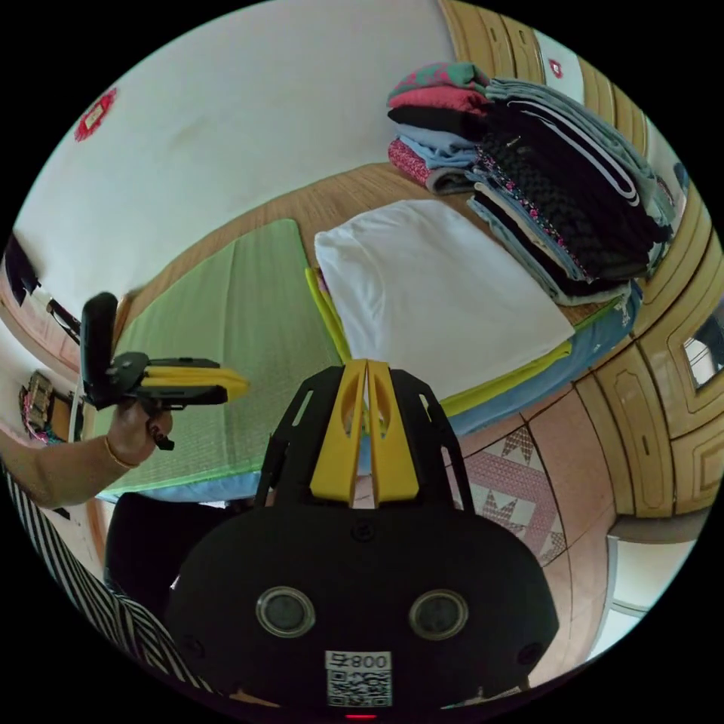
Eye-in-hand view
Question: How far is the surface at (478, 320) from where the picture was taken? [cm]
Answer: 29.6

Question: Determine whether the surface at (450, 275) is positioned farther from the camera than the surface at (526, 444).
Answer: No.

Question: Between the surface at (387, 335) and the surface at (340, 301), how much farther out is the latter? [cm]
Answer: 4.7

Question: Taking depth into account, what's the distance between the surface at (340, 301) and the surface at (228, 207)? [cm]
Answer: 98.1

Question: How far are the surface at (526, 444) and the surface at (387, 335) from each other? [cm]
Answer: 100.0

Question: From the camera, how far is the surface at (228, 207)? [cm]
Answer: 72.4

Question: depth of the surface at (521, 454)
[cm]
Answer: 79.6

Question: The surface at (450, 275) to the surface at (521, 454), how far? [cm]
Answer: 94.9

